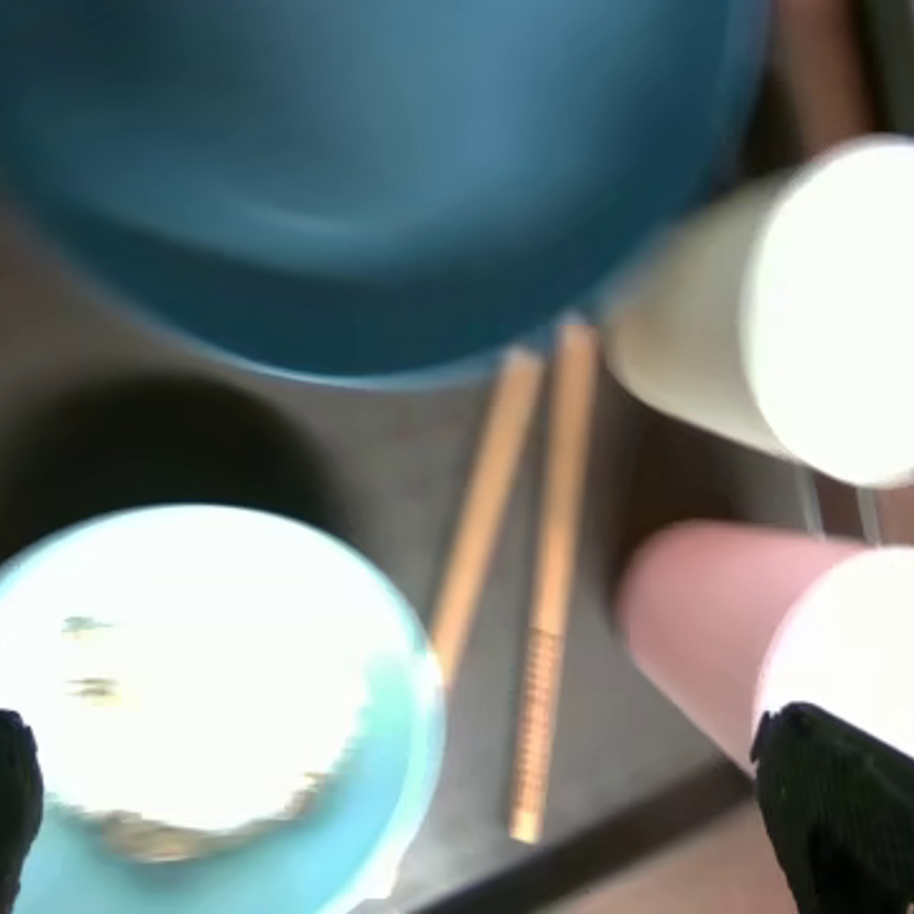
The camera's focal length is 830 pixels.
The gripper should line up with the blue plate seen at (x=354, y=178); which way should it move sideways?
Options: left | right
left
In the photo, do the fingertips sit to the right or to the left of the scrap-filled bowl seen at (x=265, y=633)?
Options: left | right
right
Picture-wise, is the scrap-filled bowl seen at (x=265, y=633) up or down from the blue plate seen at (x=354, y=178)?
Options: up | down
down
